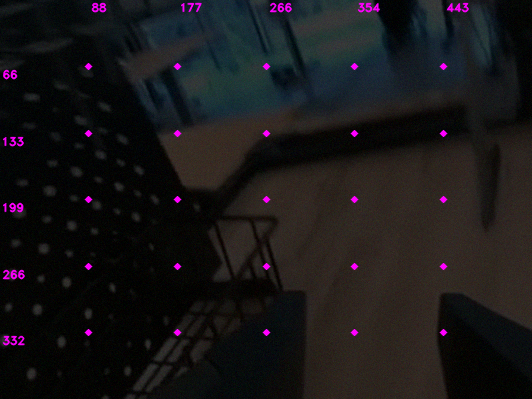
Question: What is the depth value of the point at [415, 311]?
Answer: 0.37 m

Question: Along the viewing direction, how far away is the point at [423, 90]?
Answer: 3.29 m

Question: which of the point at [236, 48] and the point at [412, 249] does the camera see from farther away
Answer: The point at [236, 48]

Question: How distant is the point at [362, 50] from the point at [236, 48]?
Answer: 1.08 m

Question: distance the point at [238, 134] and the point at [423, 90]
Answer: 2.59 m

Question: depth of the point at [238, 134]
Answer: 0.97 m

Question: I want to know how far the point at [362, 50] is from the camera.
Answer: 4.60 m

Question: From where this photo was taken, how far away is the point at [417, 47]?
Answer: 4.21 m

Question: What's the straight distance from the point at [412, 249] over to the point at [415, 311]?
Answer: 0.08 m

